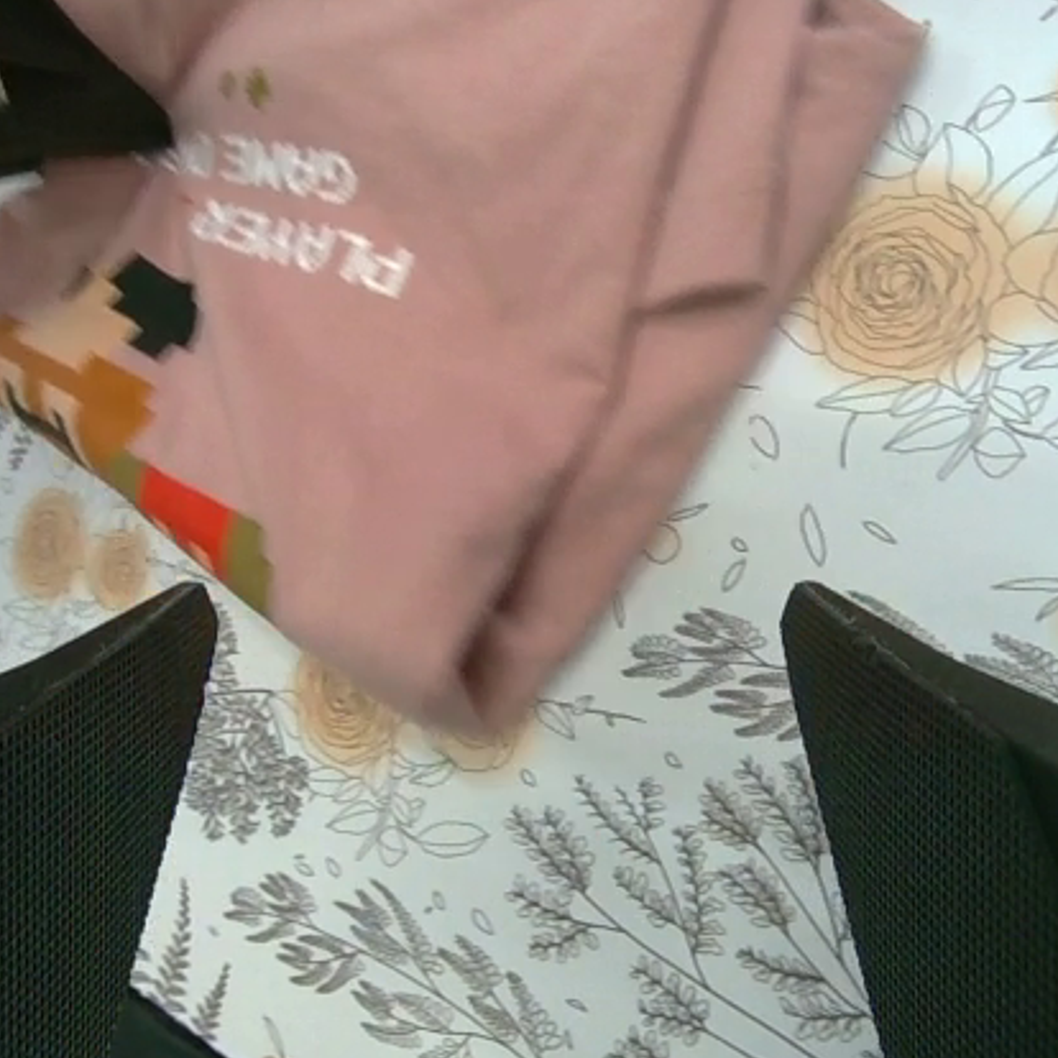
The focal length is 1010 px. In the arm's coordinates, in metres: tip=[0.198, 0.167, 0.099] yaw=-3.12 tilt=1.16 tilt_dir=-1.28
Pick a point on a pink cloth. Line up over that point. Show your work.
Pink cloth: at (530, 121)
Going straight down, the gripper lands at: (710, 635)
Gap right in the image ≈ -0.029 m
Gap up in the image ≈ 0.123 m
Image right, in the arm's axes = (cos(yaw), sin(yaw)) = (cos(-3.12), sin(-3.12)) = (-1.000, -0.022)
Image up, in the arm's axes = (-sin(yaw), cos(yaw)) = (0.022, -1.000)
Move = gap right * image right + gap up * image up = -0.029 * (-1.000, -0.022) + 0.123 * (0.022, -1.000) = (0.032, -0.122) m
New position = tip + move = (0.198, 0.167) + (0.032, -0.122) = (0.230, 0.045) m
Length of the move = sqrt(0.032^2 + (-0.122)^2) = 0.126 m
Lined up to begin with (within 0.02 m)? 0.126 >= 0.02, so no
